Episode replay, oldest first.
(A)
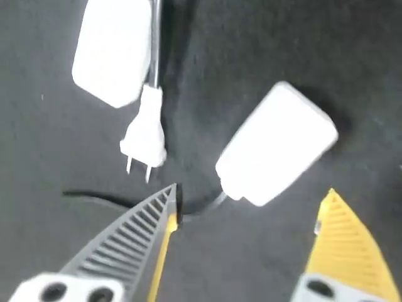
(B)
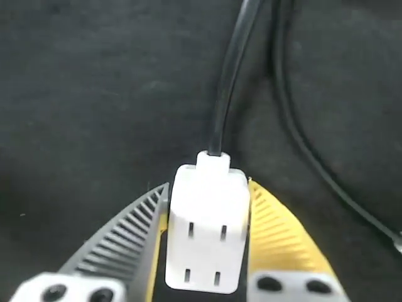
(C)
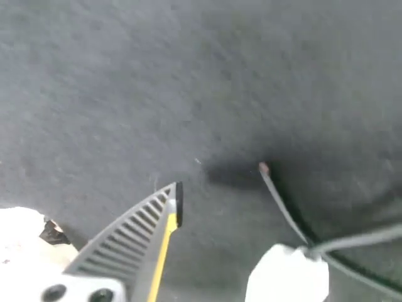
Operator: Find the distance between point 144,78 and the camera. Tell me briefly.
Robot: The camera's distance to point 144,78 comes out to 10.9 centimeters.
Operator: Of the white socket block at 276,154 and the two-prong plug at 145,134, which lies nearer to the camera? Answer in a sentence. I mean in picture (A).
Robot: Looking at the white socket block at 276,154 and the two-prong plug at 145,134, what sits nearer the lens is the white socket block.
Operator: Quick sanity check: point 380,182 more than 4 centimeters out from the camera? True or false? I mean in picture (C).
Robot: True
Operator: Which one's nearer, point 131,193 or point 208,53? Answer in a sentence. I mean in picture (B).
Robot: Of the two, point 131,193 and point 208,53, the one nearest the camera is point 208,53.
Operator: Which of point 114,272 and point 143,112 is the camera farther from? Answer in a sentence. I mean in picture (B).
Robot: From the camera's viewpoint, the farther of point 114,272 and point 143,112 is point 143,112.
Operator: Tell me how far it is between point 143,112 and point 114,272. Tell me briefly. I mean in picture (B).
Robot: The distance from point 143,112 to point 114,272 is 6.8 centimeters.
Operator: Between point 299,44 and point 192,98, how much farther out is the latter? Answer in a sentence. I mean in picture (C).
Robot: From the viewpoint, point 192,98 is farther than point 299,44 by approximately 2.3 centimeters.
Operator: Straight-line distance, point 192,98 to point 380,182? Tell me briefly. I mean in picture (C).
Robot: The estimated distance from point 380,182 to point 192,98 is 7.7 centimeters.
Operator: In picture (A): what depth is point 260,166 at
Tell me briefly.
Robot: Measured from the camera, point 260,166 is 12.8 centimeters away.
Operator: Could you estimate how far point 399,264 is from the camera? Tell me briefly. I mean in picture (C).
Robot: The z-distance from the camera to point 399,264 is 13.1 centimeters.
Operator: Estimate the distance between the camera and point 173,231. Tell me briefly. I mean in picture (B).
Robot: Point 173,231 lies at roughly 11.6 centimeters from the camera.
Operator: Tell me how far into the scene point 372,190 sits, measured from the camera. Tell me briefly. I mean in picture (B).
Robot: Point 372,190 sits 12.5 centimeters from the camera.
